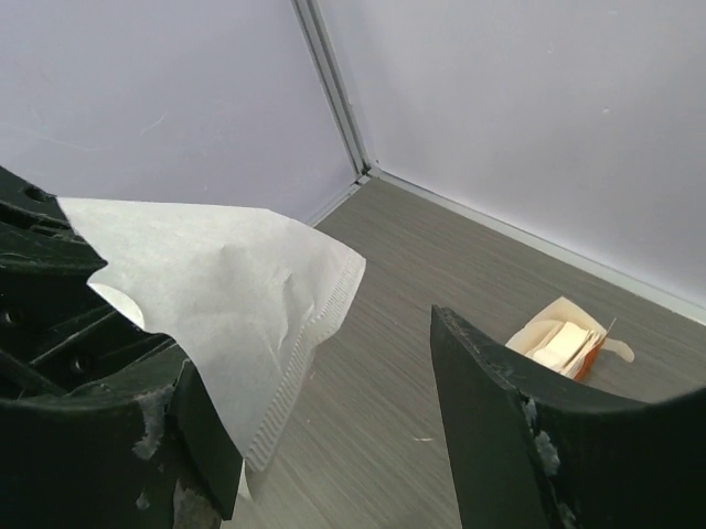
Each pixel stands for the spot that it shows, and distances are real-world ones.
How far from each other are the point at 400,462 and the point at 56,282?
47.2 cm

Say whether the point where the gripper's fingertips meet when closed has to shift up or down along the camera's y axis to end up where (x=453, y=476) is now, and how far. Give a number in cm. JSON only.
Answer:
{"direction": "down", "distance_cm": 4.1}

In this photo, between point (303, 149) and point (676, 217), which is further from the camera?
point (303, 149)

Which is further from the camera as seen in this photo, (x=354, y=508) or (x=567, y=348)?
(x=354, y=508)

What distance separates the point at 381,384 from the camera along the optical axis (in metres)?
0.59

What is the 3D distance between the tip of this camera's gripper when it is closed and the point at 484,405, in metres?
0.07

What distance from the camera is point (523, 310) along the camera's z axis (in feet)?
1.97

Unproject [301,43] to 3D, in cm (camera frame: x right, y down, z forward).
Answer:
(-9.1, -37.7, 73.3)

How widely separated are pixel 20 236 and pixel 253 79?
2.108 ft

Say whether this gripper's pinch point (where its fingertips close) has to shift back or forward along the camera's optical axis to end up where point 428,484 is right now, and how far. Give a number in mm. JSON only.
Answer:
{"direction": "forward", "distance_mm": 346}

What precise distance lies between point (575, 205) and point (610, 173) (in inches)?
3.08

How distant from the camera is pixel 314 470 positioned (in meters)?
0.54

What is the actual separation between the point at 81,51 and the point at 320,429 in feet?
1.90

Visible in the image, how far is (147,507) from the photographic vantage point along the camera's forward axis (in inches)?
2.84

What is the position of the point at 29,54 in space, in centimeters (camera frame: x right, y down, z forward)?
(-39.2, -25.2, 51.5)

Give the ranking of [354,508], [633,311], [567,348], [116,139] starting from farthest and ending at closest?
[116,139]
[633,311]
[354,508]
[567,348]

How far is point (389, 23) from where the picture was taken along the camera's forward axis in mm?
609

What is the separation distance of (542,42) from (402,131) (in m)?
0.32

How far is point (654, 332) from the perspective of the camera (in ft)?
1.74

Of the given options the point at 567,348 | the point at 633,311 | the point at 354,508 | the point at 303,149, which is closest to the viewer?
the point at 567,348

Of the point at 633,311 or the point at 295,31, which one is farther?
the point at 295,31

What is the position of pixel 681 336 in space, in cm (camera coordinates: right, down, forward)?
(39.5, 8.8, 51.7)

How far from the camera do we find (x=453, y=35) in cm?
54.4

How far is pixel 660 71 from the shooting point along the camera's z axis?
0.40 metres

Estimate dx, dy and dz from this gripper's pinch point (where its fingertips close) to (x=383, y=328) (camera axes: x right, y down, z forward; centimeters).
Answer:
(4.6, 7.9, 49.8)

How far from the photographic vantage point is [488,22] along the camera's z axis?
0.50 metres

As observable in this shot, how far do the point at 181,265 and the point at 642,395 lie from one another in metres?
0.55
